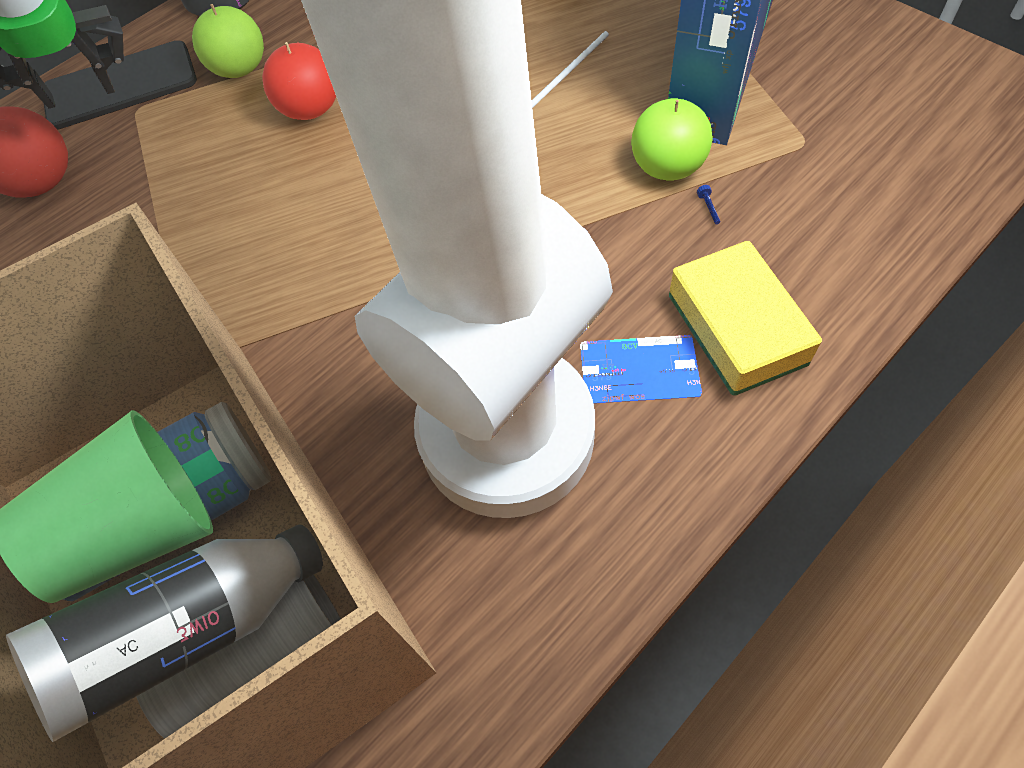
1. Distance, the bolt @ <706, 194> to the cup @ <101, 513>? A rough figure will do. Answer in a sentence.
Going straight from the bolt @ <706, 194> to the cup @ <101, 513> covers 20 inches.
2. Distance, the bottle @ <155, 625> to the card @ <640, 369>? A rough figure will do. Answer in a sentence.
Going straight from the bottle @ <155, 625> to the card @ <640, 369> covers 14 inches.
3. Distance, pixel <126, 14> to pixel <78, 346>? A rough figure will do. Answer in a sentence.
Going straight from pixel <126, 14> to pixel <78, 346> covers 84 inches.
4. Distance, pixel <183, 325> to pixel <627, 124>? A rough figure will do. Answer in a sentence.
Going straight from pixel <183, 325> to pixel <627, 124> covers 17 inches.
